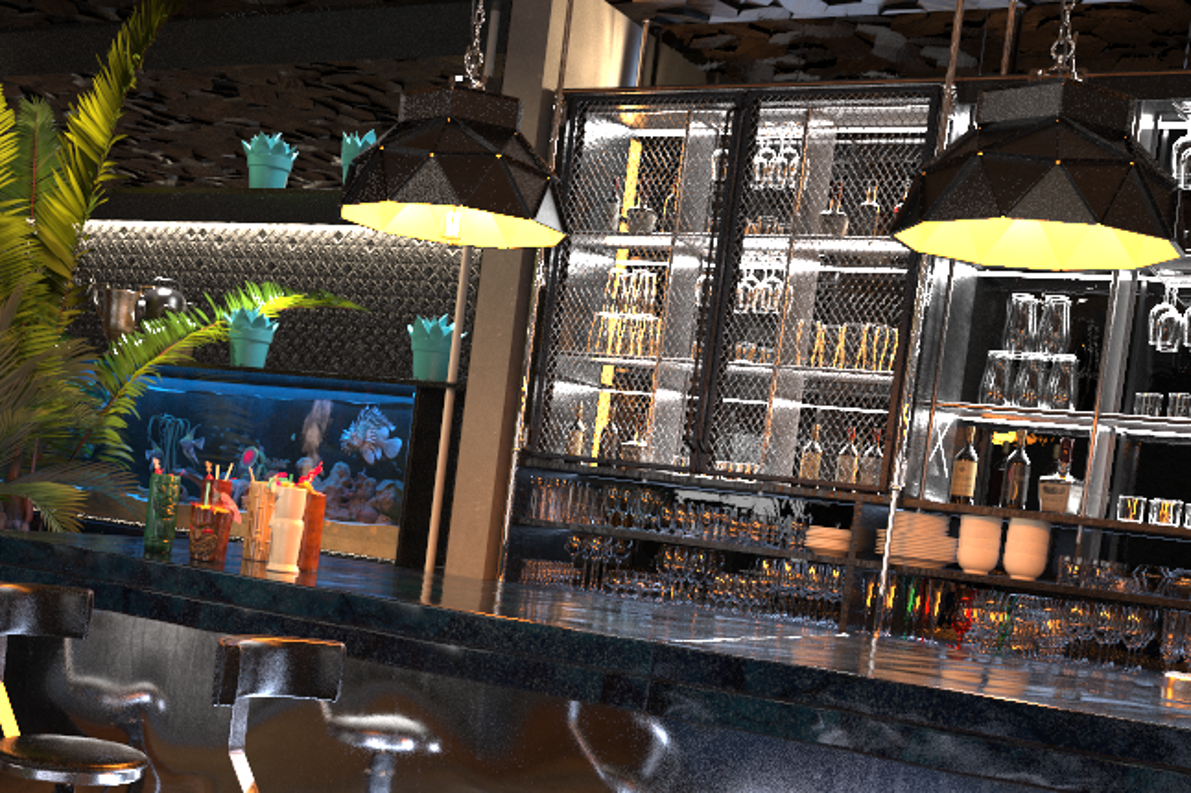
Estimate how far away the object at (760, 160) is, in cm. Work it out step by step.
Endpoints: (763, 138), (759, 187)
Real size ~ 19.9 cm
Size in the image = sqrt((763 - 759)**2 + (187 - 138)**2) = 49 px
Focal length ~ 1630 px
Distance = focal length * real size / size in the image = 1630 * 19.9 / 49 = 662.0 cm
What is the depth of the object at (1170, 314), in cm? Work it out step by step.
Endpoints: (1168, 284), (1168, 352)
Real size ~ 24.0 cm
Size in the image = 352 - 284 = 68 px
Distance = focal length * real size / size in the image = 1630 * 24.0 / 68 = 575.3 cm
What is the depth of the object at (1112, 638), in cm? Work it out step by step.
Endpoints: (1111, 603), (1107, 662)
Real size ~ 20.6 cm
Size in the image = sqrt((1111 - 1107)**2 + (662 - 603)**2) = 59 px
Distance = focal length * real size / size in the image = 1630 * 20.6 / 59 = 569.1 cm
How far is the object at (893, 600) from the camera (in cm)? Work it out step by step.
Endpoints: (900, 574), (891, 634)
Real size ~ 22.8 cm
Size in the image = sqrt((900 - 891)**2 + (634 - 574)**2) = 61 px
Distance = focal length * real size / size in the image = 1630 * 22.8 / 61 = 609.2 cm
